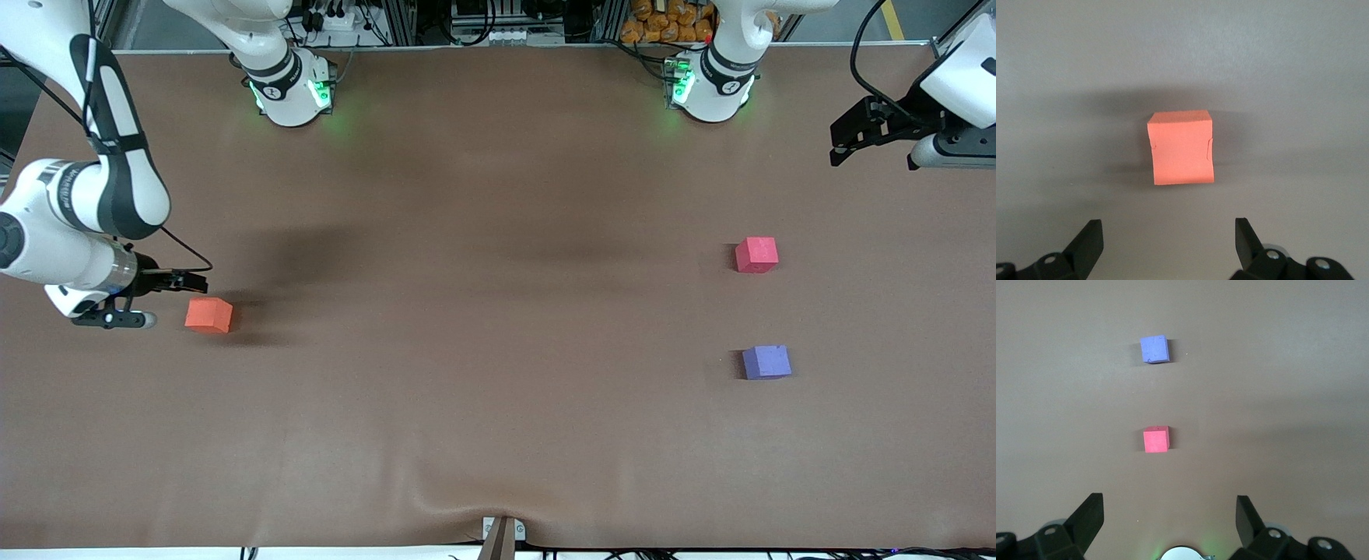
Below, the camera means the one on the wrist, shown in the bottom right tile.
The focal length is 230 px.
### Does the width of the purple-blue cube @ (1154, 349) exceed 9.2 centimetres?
no

